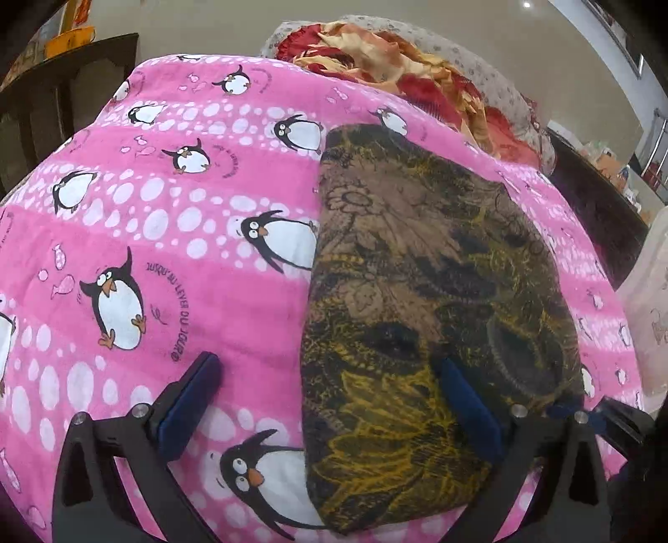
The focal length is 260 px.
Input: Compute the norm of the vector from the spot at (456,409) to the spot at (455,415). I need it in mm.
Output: 7 millimeters
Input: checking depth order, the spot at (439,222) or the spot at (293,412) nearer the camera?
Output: the spot at (293,412)
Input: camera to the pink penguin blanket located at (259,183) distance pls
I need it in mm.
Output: 180 millimeters
